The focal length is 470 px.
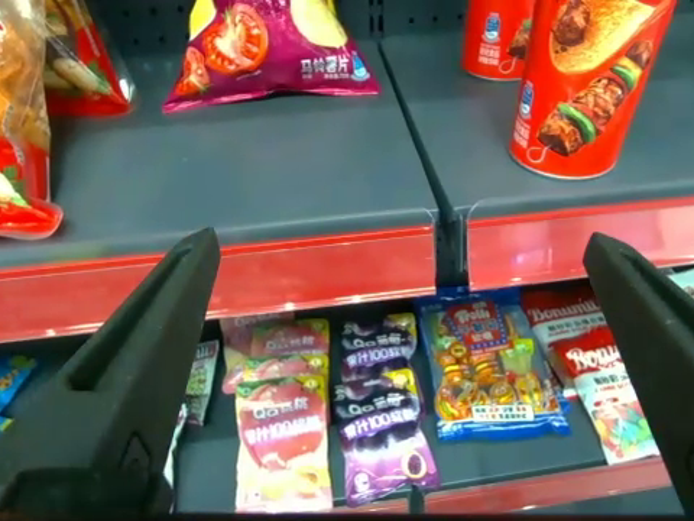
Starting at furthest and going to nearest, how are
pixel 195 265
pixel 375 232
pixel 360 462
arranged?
pixel 360 462 → pixel 375 232 → pixel 195 265

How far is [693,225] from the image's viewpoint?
253 millimetres

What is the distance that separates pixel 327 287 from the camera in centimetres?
25.7

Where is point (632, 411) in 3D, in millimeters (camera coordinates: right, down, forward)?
(360, 191, 568)

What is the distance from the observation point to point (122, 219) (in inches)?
10.72

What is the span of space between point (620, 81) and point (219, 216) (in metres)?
0.226

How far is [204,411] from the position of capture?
631 mm

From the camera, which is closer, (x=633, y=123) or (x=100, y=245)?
(x=100, y=245)

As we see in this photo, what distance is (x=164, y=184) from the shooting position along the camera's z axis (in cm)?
29.8

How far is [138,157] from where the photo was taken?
12.84 inches

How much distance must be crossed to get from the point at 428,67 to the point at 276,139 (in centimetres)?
16.6

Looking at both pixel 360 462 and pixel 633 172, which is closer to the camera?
pixel 633 172

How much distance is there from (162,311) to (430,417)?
1.834 ft

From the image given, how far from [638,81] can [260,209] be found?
0.214 m

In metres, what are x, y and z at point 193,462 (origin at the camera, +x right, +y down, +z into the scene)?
(-0.193, 0.255, 0.595)

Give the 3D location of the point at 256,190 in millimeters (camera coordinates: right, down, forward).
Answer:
(-53, -41, 284)

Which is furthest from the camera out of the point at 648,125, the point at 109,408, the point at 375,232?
the point at 648,125

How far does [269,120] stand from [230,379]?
416 mm

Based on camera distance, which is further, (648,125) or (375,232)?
(648,125)

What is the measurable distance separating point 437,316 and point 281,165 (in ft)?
1.437

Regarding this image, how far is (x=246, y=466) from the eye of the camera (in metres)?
0.571

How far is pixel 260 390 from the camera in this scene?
615mm

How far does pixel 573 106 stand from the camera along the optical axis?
9.83 inches
